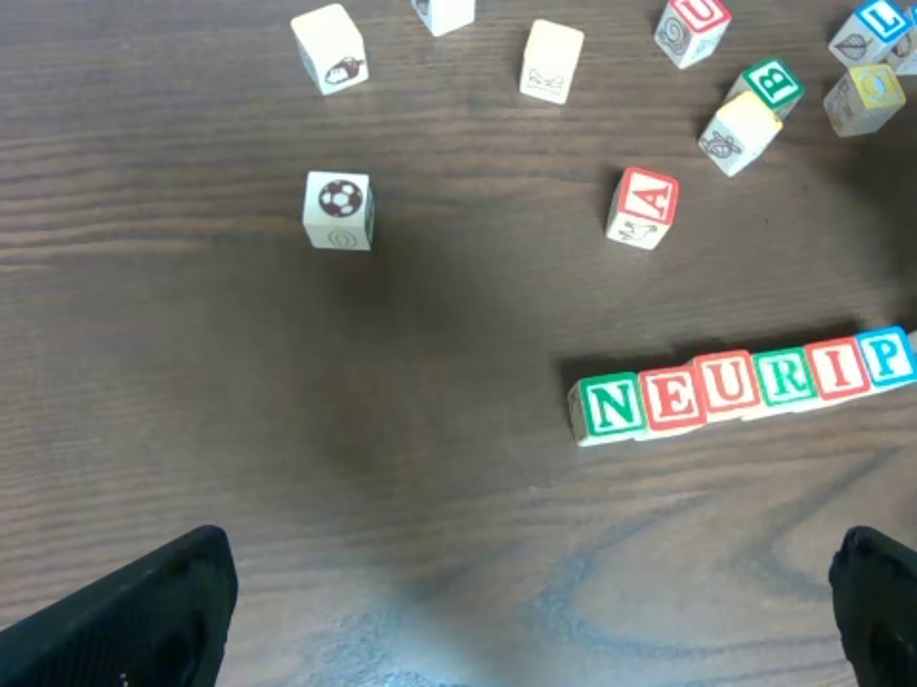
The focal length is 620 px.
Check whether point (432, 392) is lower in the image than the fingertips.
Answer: no
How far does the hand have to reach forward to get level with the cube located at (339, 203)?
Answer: approximately 23.7 centimeters
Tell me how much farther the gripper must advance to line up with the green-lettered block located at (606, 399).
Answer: approximately 18.5 centimeters
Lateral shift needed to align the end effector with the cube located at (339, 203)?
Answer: left 9.4 centimeters
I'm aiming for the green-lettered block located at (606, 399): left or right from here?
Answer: right
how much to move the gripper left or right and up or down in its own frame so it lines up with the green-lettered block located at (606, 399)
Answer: right 3.8 centimeters; down 8.2 centimeters
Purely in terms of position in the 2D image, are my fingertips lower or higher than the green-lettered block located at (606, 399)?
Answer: lower
